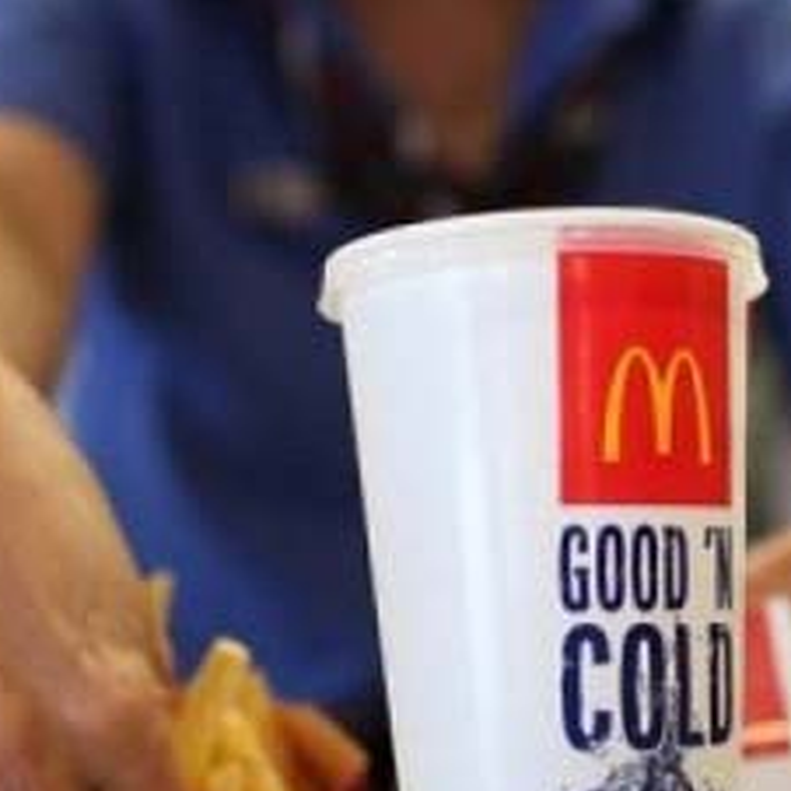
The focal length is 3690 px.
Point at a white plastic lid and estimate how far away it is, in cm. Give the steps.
Location: (533, 246)
Edge pixels: (330, 257), (754, 236)
Span in pixels = sqrt((754 - 330)^2 + (257 - 236)^2) = 425 px
Physical span ≈ 9.3 cm
Depth = focal length * physical span / span in pixels = 3690 * 9.3 / 425 = 80.7 cm
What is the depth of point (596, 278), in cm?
80.4
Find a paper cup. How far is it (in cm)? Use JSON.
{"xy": [554, 554], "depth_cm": 79.9}
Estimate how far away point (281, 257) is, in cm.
129.2
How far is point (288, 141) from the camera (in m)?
1.30
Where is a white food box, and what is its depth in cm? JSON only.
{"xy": [789, 761], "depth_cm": 95.8}
